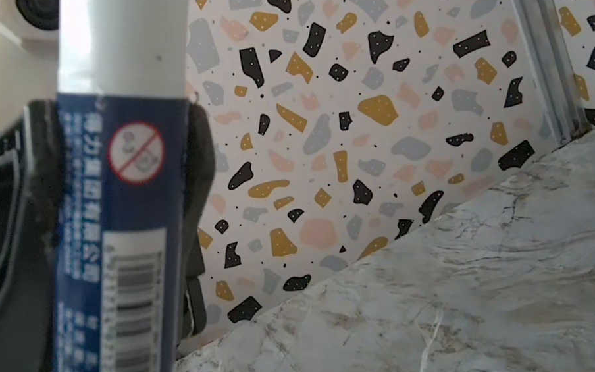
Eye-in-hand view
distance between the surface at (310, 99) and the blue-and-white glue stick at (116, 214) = 64.5 centimeters
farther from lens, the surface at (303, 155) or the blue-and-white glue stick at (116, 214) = The surface at (303, 155)
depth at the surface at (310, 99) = 70.0 centimeters
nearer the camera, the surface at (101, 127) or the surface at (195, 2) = The surface at (101, 127)
